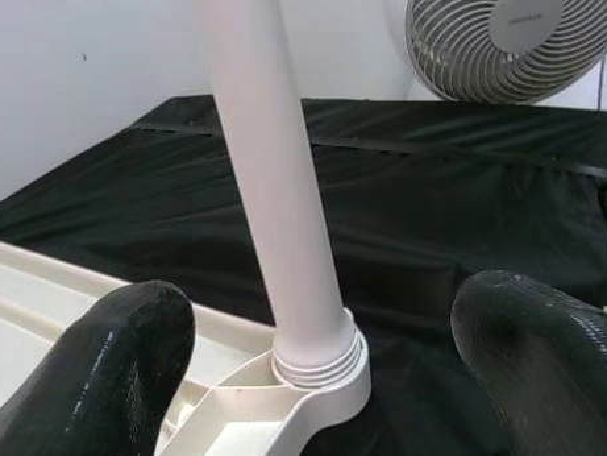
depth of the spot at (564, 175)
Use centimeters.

Estimated at 43.4 cm.

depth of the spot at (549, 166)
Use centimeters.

Estimated at 45.0 cm.

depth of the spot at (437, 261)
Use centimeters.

Estimated at 35.9 cm.

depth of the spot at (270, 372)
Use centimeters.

Estimated at 27.2 cm.

